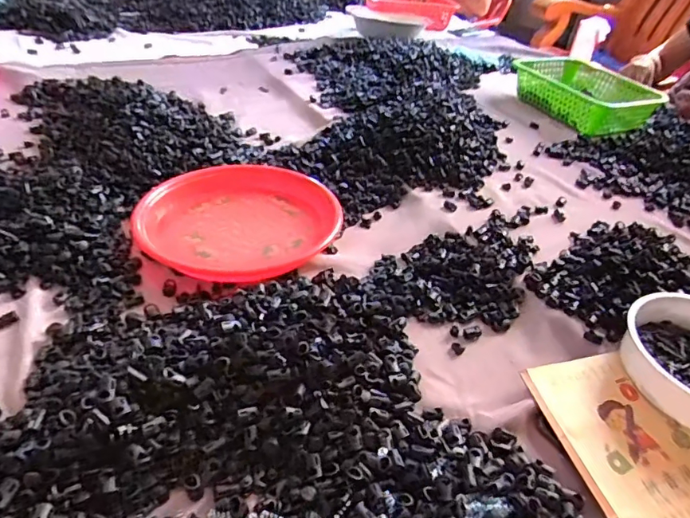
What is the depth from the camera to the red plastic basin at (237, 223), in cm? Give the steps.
Edges: (130, 223), (343, 223)
Physical span parallel to the image plane: about 28.5 cm
Apparent span = 343 - 130 = 213 px
Focal length: about 480 px
Distance from the camera = focal length * physical span / apparent span = 480 * 28.5 / 213 = 64.2 cm
